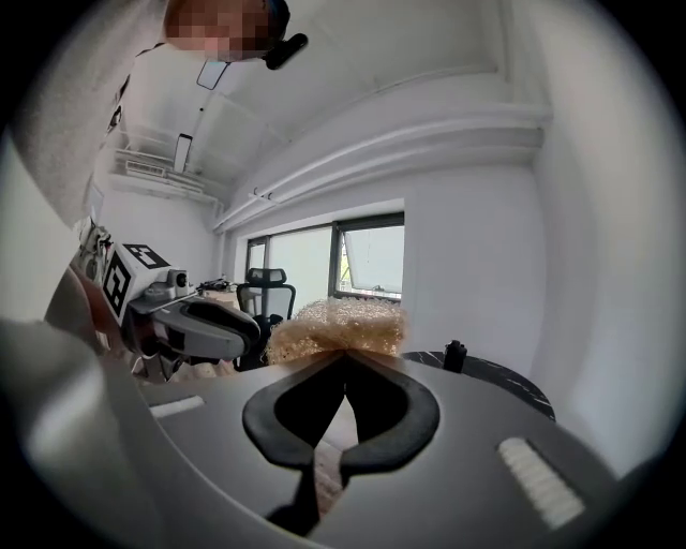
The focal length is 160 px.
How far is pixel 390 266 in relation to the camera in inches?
65.19

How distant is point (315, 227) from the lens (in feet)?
7.182

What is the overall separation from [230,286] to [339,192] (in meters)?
2.291

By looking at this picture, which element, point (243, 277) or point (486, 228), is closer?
point (486, 228)

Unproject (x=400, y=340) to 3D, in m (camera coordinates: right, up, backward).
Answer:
(0.040, -0.050, -0.108)

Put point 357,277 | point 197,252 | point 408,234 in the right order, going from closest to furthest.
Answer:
1. point 408,234
2. point 357,277
3. point 197,252

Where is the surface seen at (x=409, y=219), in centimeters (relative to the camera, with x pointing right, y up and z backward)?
(51.7, 41.2, -119.5)

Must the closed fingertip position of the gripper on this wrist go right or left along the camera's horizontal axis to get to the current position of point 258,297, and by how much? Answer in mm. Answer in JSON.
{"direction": "left", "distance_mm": 742}

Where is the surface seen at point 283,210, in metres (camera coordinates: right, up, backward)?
(-0.874, 0.877, -2.175)

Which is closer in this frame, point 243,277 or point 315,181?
point 315,181

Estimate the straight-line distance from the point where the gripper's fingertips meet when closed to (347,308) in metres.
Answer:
0.029

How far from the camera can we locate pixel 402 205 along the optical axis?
4.453 feet

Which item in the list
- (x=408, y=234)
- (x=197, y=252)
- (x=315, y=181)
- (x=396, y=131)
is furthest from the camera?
(x=197, y=252)

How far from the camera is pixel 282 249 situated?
2.742 metres

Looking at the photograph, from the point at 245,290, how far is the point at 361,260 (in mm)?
1238

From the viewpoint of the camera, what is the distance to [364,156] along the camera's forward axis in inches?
43.18

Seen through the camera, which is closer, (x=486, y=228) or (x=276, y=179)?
(x=486, y=228)

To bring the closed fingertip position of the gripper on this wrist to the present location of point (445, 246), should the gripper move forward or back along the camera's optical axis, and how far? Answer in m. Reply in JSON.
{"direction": "forward", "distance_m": 0.937}

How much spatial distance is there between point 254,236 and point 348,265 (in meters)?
2.338

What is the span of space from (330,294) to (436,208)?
145.5 cm

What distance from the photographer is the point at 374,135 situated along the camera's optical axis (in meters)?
0.889

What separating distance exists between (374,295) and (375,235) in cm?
65.9

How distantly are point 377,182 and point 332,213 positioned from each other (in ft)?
1.917

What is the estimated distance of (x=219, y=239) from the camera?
351.4 centimetres

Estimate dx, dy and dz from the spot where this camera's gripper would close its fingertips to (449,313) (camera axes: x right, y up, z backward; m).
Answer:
(0.750, -0.244, -0.904)

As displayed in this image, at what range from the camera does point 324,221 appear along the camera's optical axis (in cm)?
199.5

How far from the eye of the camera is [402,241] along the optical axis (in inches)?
61.79
